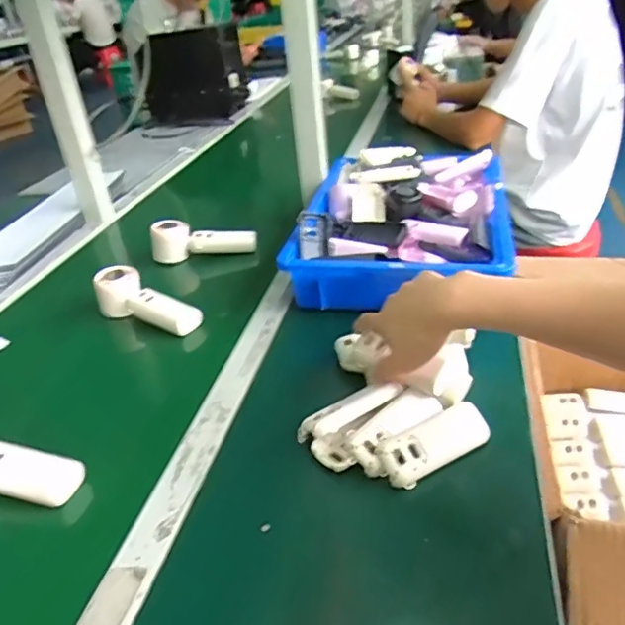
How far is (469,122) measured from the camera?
1294 mm

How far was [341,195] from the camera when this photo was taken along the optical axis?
90.0 cm

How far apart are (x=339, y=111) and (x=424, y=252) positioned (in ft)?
4.328

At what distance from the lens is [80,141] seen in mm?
1039

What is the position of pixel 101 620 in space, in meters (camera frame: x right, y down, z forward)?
(-0.157, 0.229, 0.428)

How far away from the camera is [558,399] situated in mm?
857

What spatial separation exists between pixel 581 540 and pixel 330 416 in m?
0.232

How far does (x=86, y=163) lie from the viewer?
1.060 m

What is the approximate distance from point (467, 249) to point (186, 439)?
16.94 inches

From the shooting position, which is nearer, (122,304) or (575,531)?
(575,531)

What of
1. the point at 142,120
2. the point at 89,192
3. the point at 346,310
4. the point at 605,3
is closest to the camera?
the point at 346,310

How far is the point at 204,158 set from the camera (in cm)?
184.3

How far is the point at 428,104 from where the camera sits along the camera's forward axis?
1414 millimetres

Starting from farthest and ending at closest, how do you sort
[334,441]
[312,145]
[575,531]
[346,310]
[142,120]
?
[142,120] → [312,145] → [346,310] → [334,441] → [575,531]

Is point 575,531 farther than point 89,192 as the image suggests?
No

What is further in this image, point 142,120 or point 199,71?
point 142,120

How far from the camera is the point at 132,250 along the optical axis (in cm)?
149.3

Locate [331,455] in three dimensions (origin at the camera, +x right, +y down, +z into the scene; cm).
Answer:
(1.8, 13.5, 54.1)

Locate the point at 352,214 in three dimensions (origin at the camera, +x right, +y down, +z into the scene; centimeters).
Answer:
(6.1, -14.9, 87.2)

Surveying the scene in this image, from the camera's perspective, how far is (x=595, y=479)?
0.730 meters

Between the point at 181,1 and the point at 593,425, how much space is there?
193.4cm

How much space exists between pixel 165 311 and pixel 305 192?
0.344 m

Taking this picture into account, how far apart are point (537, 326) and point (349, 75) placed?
2372mm
